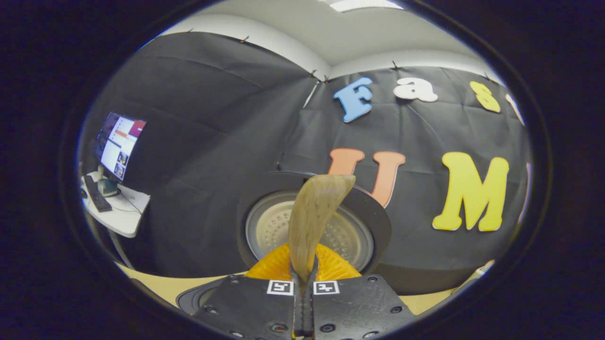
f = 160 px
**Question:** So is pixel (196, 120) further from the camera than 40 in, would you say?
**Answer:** no

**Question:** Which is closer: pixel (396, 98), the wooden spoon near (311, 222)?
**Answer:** The wooden spoon near (311, 222) is nearer.

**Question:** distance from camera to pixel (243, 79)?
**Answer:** 0.691 m from the camera.

